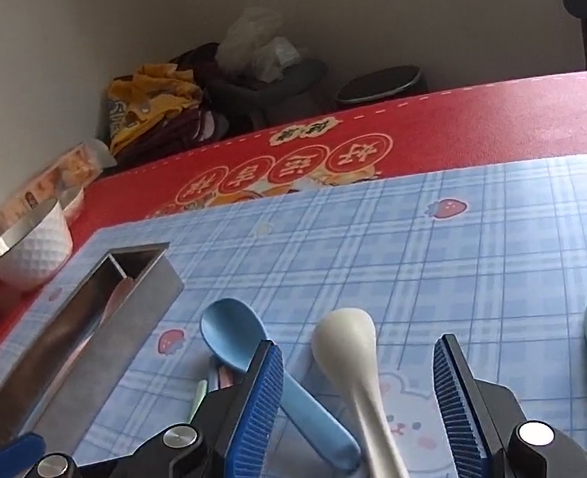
### Which has the larger distance to the camera, the surface at (158, 375) or the surface at (54, 27)?
surface at (54, 27)

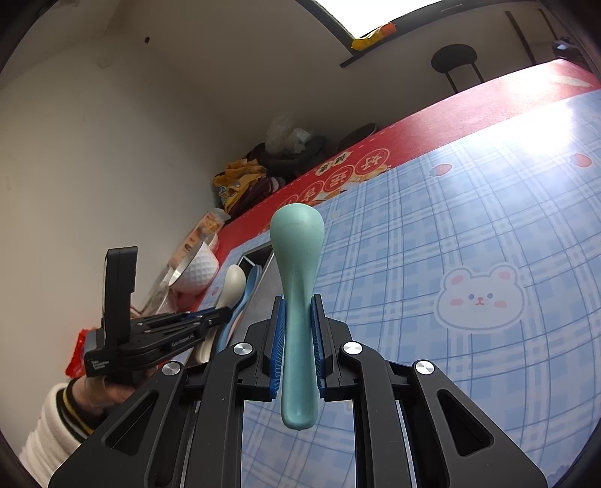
### Which has the larger distance to the camera, the surface at (165, 340) or the surface at (267, 106)?
surface at (267, 106)

